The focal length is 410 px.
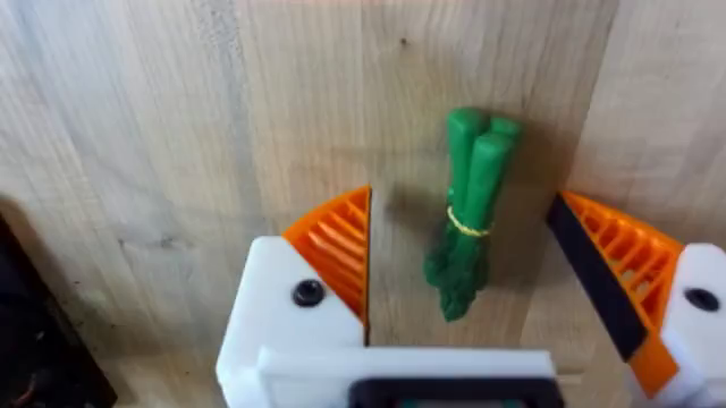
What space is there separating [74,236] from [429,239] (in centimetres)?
19.7

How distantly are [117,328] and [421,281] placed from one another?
7.72 inches

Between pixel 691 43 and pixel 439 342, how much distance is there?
187 millimetres

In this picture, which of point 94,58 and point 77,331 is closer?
point 94,58

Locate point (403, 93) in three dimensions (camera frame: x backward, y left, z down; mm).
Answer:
(-178, -19, -50)

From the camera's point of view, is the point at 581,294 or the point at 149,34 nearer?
the point at 149,34

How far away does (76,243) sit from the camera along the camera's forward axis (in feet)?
0.766

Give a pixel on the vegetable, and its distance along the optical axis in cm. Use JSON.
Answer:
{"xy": [470, 210], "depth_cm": 18.1}

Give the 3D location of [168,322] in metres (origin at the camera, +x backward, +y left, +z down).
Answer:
(-0.258, 0.119, 0.071)

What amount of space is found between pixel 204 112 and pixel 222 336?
0.467 feet

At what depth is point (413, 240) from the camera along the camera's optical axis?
0.212 meters

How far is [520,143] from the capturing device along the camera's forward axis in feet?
0.593

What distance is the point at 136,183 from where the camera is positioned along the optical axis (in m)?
0.211

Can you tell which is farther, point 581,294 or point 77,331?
point 77,331

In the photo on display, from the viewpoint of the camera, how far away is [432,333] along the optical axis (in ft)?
0.800

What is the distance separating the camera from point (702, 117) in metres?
0.173

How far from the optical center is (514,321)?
0.234 metres

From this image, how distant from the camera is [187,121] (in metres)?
0.193
